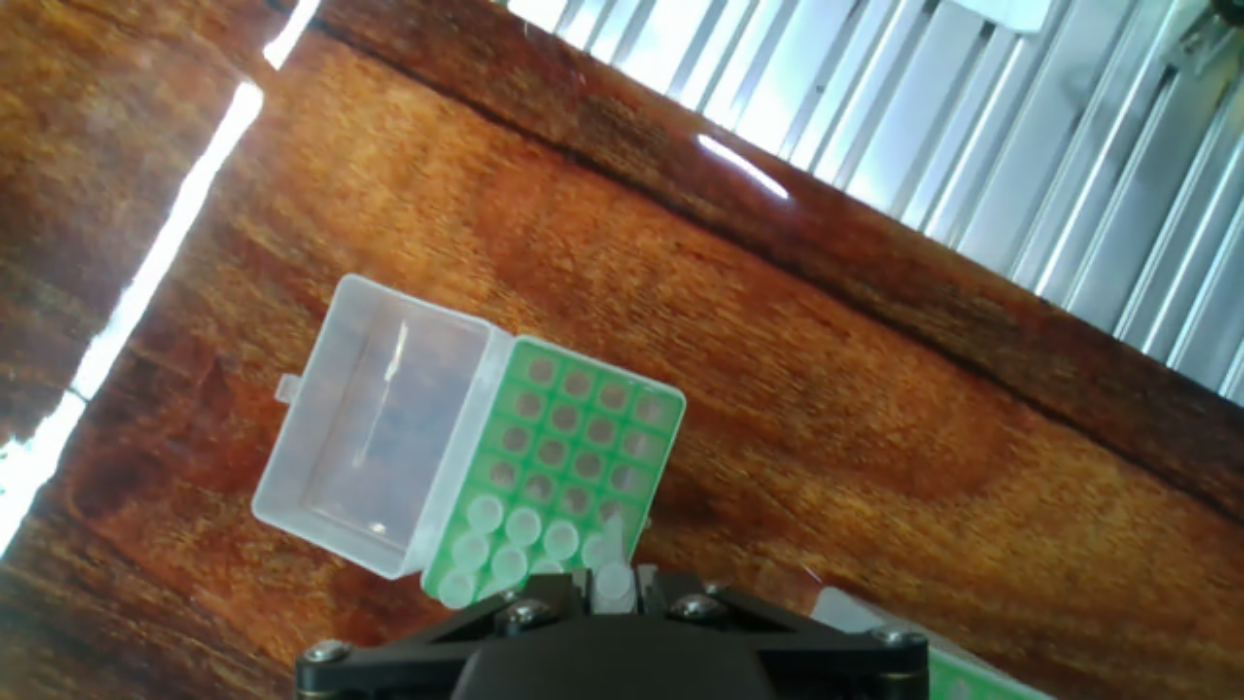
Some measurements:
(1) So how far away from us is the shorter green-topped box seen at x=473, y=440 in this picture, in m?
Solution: 0.405 metres
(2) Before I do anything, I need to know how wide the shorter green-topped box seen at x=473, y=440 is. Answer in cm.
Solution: 11.7 centimetres
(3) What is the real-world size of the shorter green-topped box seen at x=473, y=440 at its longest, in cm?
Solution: 18.6 centimetres
